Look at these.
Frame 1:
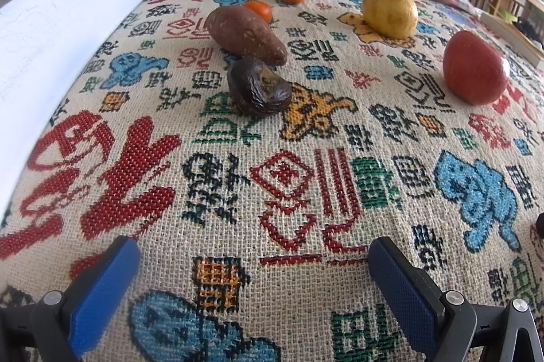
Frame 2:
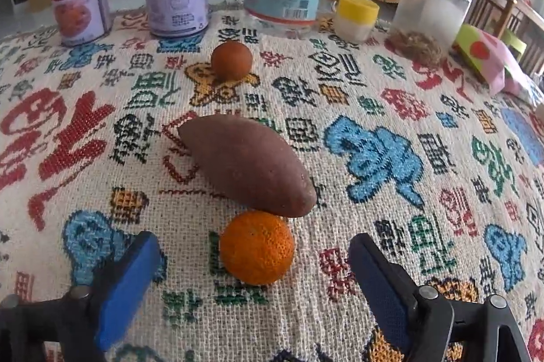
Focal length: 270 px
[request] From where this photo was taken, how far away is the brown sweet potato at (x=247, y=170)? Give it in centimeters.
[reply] 11.6 centimeters
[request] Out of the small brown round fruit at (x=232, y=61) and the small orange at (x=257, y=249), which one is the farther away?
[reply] the small brown round fruit
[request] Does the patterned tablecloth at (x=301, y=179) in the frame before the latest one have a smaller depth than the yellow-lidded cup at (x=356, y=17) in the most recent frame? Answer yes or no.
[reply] yes
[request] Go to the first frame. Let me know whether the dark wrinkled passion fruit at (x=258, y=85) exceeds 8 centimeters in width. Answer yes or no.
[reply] no
